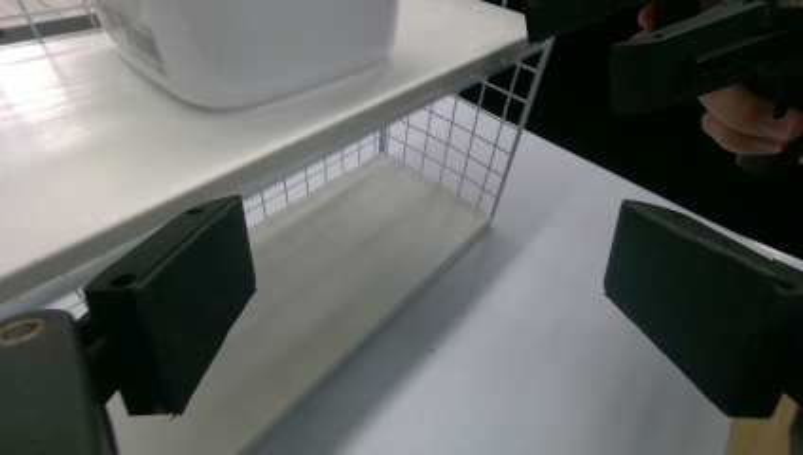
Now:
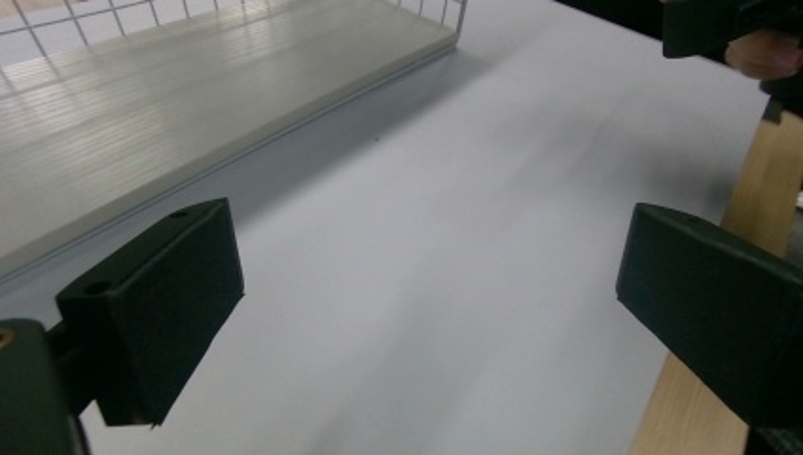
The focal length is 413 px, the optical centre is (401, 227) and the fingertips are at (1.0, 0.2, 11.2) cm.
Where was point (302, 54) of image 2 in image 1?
[362, 260]
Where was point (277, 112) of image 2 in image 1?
[350, 340]
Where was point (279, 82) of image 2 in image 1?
[346, 301]
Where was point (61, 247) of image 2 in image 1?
out of view
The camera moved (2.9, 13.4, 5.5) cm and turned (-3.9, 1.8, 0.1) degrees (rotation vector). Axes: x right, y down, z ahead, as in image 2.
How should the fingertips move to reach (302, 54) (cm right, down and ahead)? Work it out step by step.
Same point in image 1: (362, 260)
Lens distortion: small
With the camera's turn undone = (362, 260) rotated by (3.9, -1.8, -0.1) degrees = (349, 232)
Disparity in y = 232 - 54 = 178 px
Pixels from centre = 232 - 227 = 5 px
Depth = (focal length * move down - pixels from centre * move ahead) / disparity = (413 * 13.4 - 5 * 5.5) / 178 = (5534.2 - 27.5) / 178 = 5506.7 / 178 = 30.9 cm
Right of the camera: about -7.5 cm
Down from the camera: about -13.1 cm
From the fingertips = (right, down, depth) - fingertips = (-7.5, -13.1, 30.9) - (1.0, 0.2, 11.2) = (-8.5, -13.3, 19.7) cm
Would closing now pinch that exact spot? no
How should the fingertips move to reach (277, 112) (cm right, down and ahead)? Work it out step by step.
Same point in image 1: (350, 340)
Lens distortion: small
With the camera's turn undone = (350, 340) rotated by (3.9, -1.8, -0.1) degrees = (338, 311)
Disparity in y = 311 - 112 = 199 px
Pixels from centre = 311 - 227 = 84 px
Depth = (focal length * move down - pixels from centre * move ahead) / disparity = (413 * 13.4 - 84 * 5.5) / 199 = (5534.2 - 462) / 199 = 5072.2 / 199 = 25.5 cm
Right of the camera = (x - centre x) * depth / focal length = (277 - 401) * 25.5 / 413 = -7.7 cm
Down from the camera = (y - centre y) * depth / focal length = (112 - 227) * 25.5 / 413 = -7.1 cm
From the fingertips = (right, down, depth) - fingertips = (-7.7, -7.1, 25.5) - (1.0, 0.2, 11.2) = (-8.7, -7.3, 14.3) cm
Would closing now pinch that exact spot? no
